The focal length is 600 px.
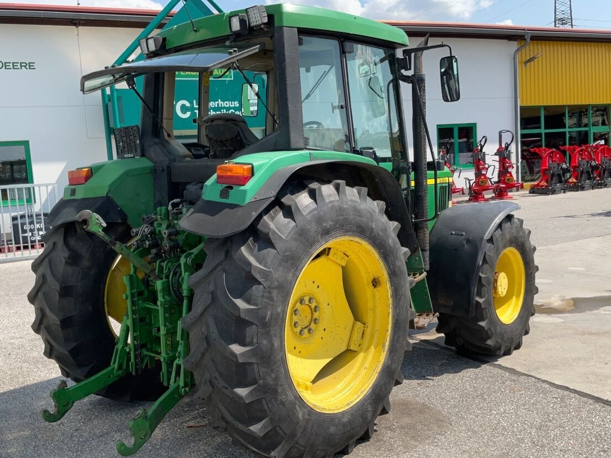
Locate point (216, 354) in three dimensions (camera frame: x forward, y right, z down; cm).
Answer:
(268, -40, 57)

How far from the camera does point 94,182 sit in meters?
3.79

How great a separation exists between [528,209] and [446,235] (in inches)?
456

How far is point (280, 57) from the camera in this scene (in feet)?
10.6

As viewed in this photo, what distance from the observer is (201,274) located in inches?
110

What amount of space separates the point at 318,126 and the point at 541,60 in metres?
19.7

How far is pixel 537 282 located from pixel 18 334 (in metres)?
5.87

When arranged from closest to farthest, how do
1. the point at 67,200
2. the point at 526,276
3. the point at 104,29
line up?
the point at 67,200 < the point at 526,276 < the point at 104,29

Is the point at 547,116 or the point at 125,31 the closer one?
the point at 125,31

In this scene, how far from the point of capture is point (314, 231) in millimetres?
2905

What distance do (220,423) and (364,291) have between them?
3.75 feet

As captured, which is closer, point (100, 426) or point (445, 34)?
point (100, 426)

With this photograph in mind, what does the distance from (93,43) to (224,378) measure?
1304 cm

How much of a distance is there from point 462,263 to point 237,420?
221 centimetres

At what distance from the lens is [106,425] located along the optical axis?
3.73 metres

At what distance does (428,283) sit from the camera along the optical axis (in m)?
4.45

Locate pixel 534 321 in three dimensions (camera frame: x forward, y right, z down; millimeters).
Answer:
(5649, 2157, 871)

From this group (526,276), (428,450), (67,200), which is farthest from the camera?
(526,276)

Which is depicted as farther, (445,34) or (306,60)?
(445,34)

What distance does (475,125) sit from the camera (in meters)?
19.8

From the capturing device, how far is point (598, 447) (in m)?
3.22

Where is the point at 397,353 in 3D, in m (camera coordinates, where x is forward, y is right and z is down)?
(3.41, 0.52, 0.71)

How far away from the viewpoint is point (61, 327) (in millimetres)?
3683
